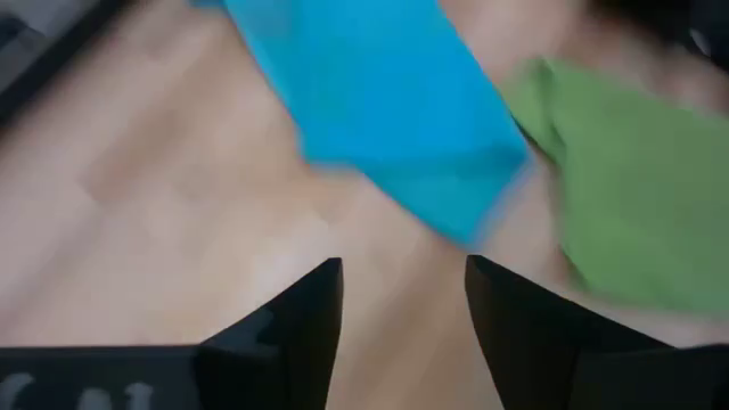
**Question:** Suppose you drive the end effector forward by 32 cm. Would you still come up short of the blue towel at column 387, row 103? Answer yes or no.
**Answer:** No

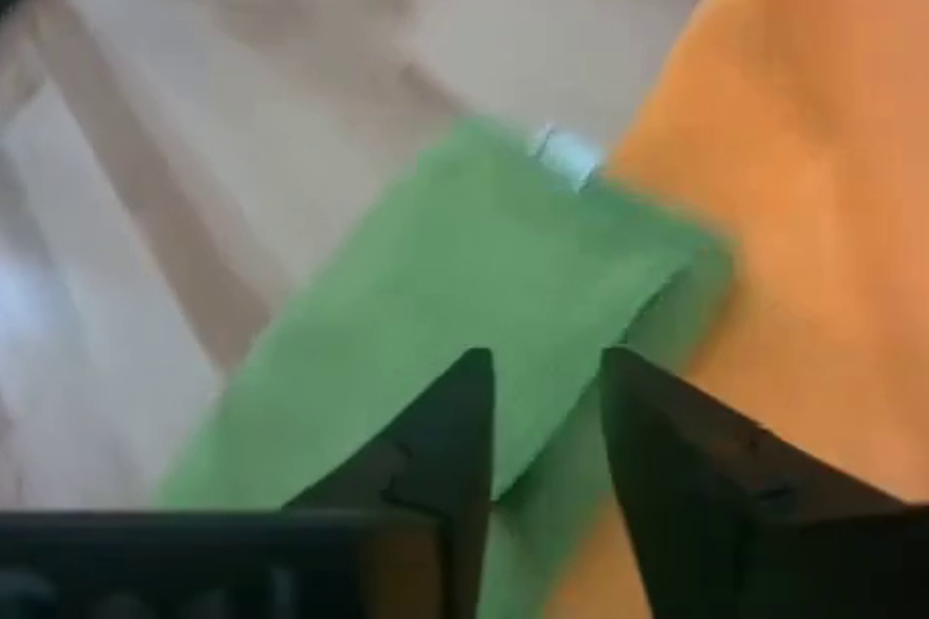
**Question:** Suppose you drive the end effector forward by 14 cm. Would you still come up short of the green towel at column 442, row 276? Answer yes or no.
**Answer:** No

